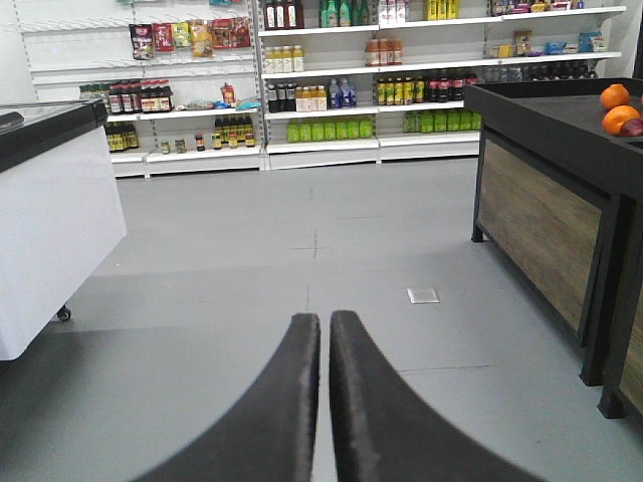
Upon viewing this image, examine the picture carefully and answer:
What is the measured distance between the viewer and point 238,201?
10.793ft

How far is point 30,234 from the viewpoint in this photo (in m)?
1.291

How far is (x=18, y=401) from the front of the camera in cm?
155.6

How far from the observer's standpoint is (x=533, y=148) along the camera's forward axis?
1582mm

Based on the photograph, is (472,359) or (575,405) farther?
(472,359)

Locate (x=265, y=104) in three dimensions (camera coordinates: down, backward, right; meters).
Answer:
(-0.992, -4.089, -0.445)

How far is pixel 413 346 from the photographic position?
1.698 meters

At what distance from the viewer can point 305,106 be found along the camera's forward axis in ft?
12.693

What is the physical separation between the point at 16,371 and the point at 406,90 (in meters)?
3.146

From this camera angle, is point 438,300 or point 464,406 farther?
point 438,300

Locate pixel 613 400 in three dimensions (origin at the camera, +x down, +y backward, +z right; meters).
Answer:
(0.458, -1.312, 0.767)

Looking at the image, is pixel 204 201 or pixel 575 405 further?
pixel 204 201

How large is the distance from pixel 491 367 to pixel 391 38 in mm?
3069

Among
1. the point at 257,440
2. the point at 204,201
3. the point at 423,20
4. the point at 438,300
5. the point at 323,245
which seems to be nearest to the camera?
the point at 257,440

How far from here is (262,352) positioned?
171.9cm

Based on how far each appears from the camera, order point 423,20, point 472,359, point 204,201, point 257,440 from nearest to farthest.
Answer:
point 257,440
point 472,359
point 204,201
point 423,20

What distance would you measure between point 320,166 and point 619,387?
9.646ft

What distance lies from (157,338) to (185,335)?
0.329 ft

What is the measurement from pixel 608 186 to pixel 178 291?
5.447 ft

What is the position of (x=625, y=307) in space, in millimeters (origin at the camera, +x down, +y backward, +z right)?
(199, -1210, 736)

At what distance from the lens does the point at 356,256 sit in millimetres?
2393

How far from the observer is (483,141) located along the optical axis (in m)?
2.247

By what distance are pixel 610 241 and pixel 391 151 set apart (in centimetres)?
274.2
